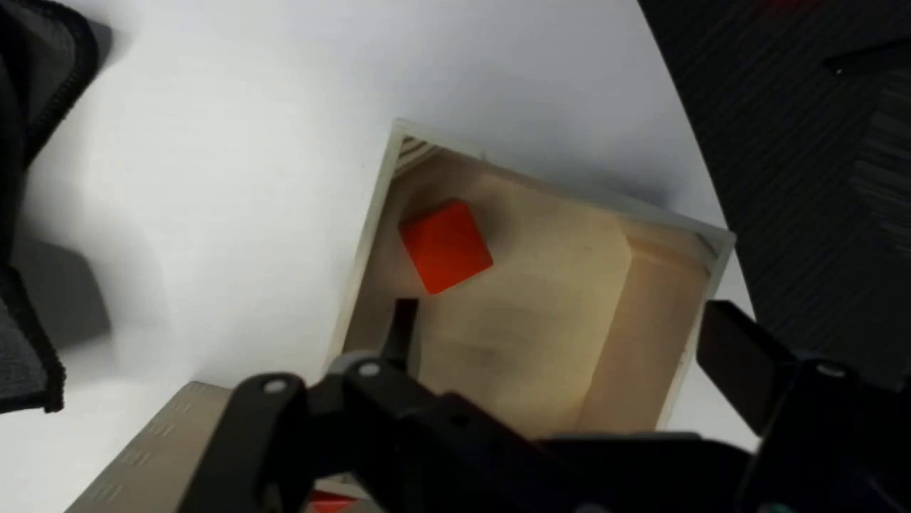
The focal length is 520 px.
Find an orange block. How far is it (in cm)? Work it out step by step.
Location: (441, 236)
Edge pixels: (430, 212), (462, 281)
Span in the image = √((462 - 430)² + (281 - 212)²) = 76 px
Actual span ≈ 3.1 cm
Distance = focal length · actual span / span in the image = 520 · 3.1 / 76 = 21.2 cm
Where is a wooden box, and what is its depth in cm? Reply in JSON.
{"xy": [558, 339], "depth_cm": 25.7}
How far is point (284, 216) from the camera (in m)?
0.229
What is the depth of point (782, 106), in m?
1.044
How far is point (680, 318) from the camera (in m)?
0.206
